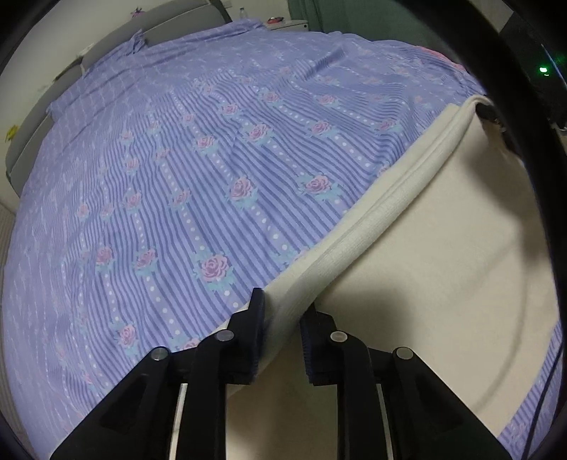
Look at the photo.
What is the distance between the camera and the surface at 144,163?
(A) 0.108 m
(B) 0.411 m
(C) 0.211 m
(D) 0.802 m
(C) 0.211 m
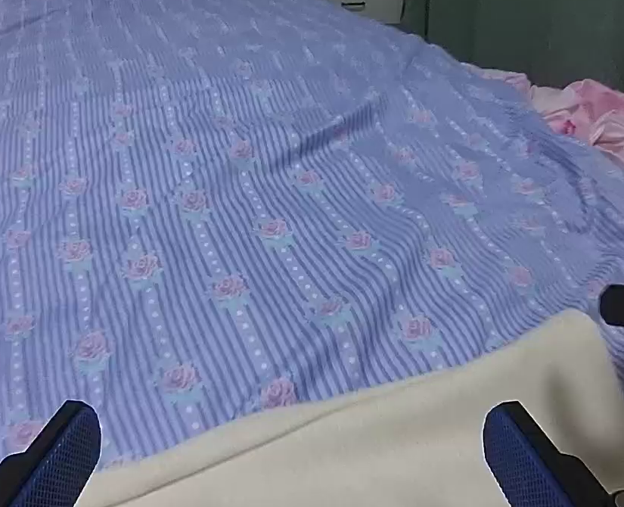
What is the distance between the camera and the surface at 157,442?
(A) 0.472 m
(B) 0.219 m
(B) 0.219 m
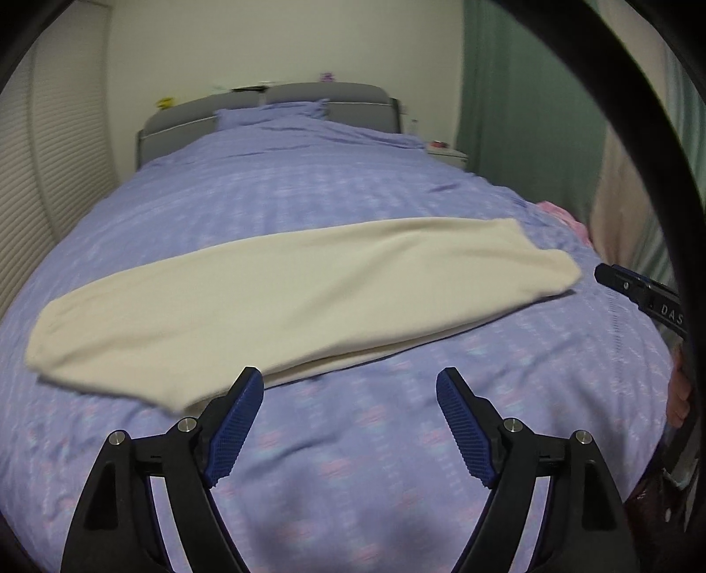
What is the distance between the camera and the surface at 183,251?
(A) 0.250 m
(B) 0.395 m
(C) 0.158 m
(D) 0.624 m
(B) 0.395 m
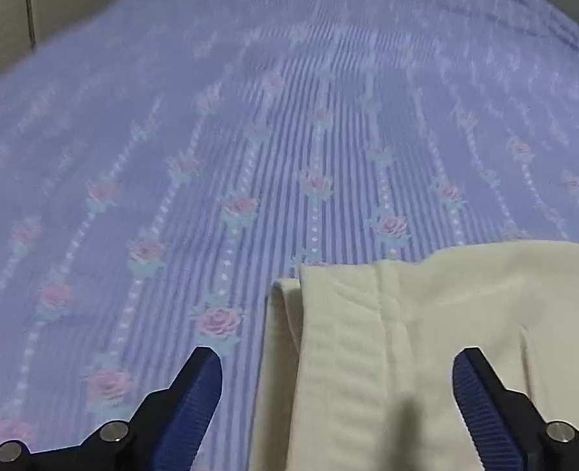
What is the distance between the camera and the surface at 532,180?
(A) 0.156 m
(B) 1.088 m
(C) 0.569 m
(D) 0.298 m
(D) 0.298 m
